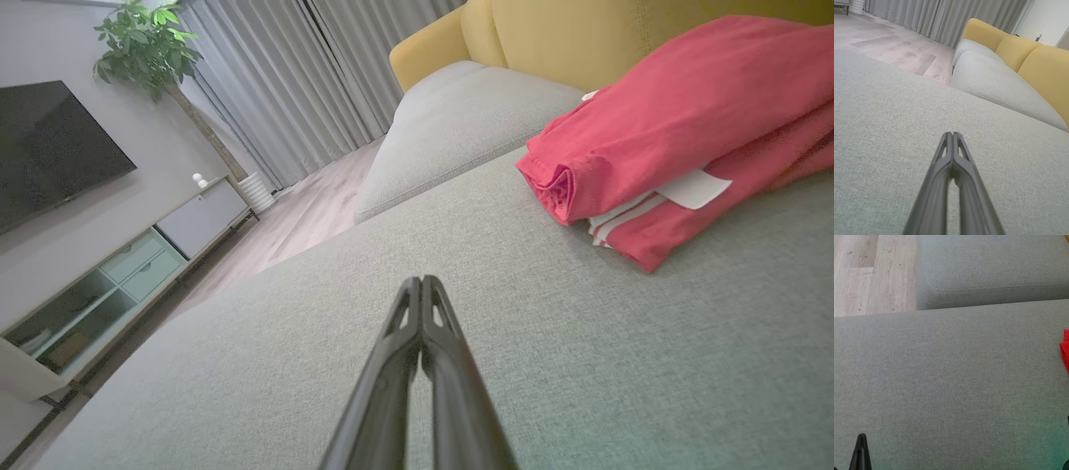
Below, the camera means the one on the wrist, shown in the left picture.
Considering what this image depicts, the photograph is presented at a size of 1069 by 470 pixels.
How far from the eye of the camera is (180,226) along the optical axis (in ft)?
7.351

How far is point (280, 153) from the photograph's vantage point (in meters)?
3.794

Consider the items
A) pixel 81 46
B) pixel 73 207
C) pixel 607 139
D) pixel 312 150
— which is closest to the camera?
pixel 607 139

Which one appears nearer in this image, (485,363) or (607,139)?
(485,363)

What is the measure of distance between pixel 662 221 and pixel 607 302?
0.185ft

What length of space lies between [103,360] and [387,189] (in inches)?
83.13

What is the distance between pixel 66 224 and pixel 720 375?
9.468 feet

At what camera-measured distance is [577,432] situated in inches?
5.71

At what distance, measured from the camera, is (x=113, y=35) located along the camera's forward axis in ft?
7.855

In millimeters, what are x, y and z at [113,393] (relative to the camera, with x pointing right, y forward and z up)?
(-425, 430, -184)

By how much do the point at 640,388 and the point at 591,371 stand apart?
21mm

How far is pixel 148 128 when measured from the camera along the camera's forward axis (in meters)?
2.646

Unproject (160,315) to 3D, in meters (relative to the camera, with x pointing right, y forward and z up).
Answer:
(-1.678, 2.057, -0.354)

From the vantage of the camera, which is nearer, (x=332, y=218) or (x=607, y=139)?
(x=607, y=139)

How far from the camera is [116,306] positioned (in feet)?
5.861

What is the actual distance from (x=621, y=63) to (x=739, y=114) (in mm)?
458

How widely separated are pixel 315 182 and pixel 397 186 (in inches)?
112.48

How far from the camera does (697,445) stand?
4.82 inches

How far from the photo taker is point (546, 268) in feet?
0.716

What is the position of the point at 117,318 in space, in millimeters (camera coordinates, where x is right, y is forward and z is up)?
(-1738, 1802, -333)

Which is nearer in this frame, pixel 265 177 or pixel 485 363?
pixel 485 363

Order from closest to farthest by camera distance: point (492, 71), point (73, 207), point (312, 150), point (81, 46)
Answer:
point (492, 71), point (73, 207), point (81, 46), point (312, 150)

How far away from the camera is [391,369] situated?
0.072 m
